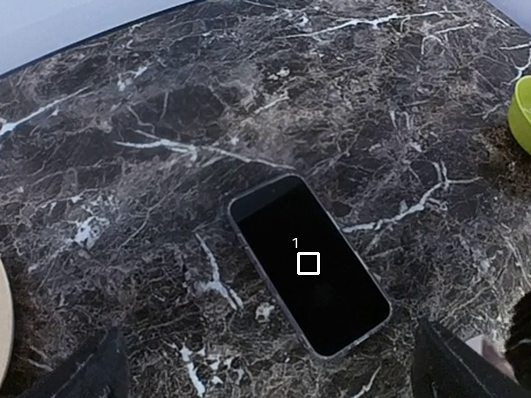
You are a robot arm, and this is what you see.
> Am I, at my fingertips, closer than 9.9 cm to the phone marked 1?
no
